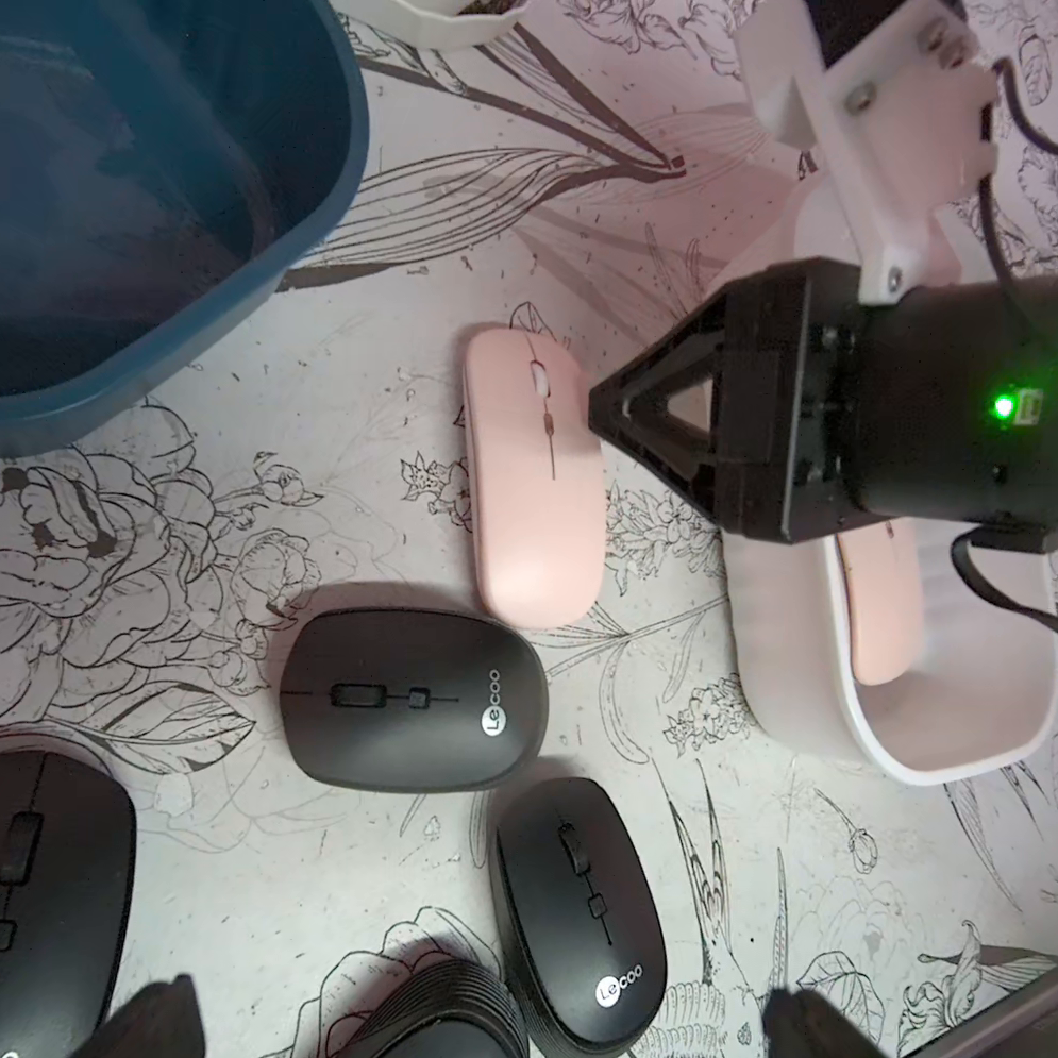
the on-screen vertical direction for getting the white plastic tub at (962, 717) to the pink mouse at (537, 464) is up
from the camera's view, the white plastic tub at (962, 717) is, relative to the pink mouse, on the right.
